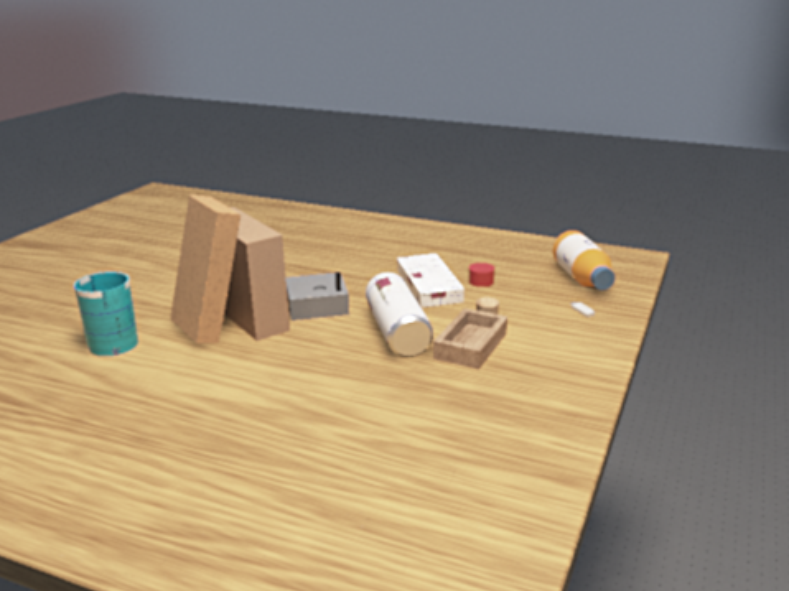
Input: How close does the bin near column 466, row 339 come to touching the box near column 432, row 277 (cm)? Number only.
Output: 6.3
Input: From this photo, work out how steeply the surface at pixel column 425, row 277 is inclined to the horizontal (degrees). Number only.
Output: 0
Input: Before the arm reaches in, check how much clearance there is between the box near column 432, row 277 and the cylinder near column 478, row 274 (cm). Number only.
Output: 2.7
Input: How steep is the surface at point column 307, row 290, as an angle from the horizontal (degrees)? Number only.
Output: 3
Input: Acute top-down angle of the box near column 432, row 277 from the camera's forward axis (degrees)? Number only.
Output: 14
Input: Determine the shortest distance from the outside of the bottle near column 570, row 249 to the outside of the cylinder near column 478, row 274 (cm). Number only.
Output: 9.8
